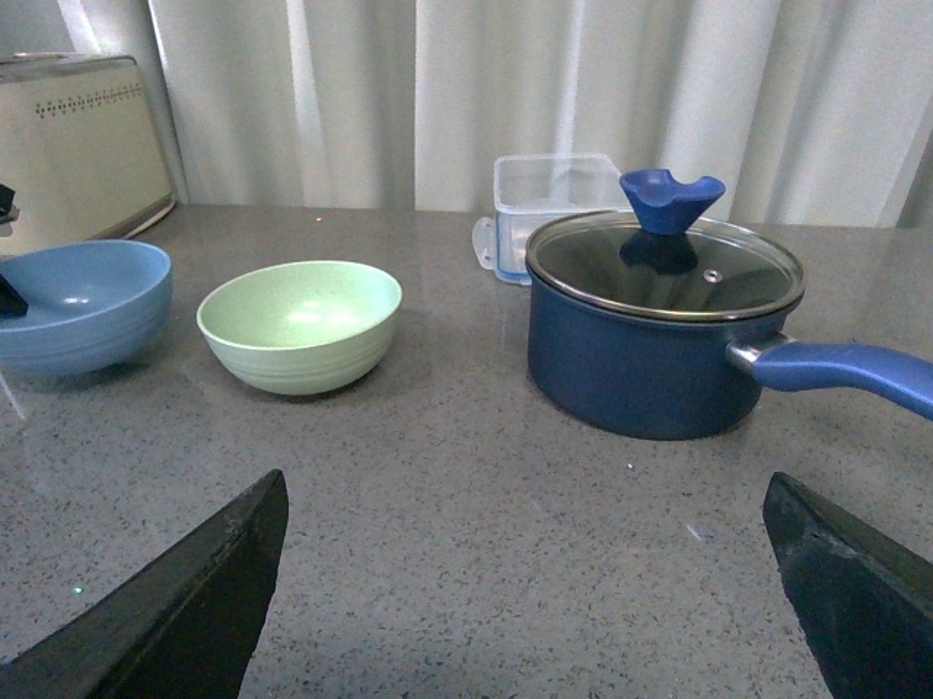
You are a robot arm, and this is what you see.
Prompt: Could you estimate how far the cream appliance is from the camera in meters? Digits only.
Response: 0.569

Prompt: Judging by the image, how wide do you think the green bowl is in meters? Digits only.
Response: 0.121

